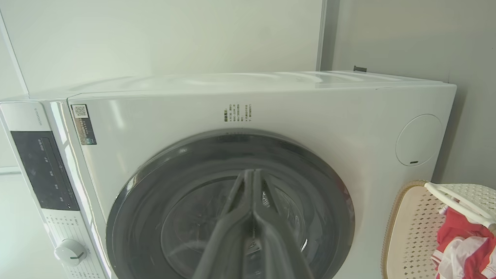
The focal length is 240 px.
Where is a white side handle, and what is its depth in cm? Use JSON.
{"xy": [466, 208], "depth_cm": 30.1}
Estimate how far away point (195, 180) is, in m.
0.44
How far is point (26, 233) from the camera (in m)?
1.32
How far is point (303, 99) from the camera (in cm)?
42.4
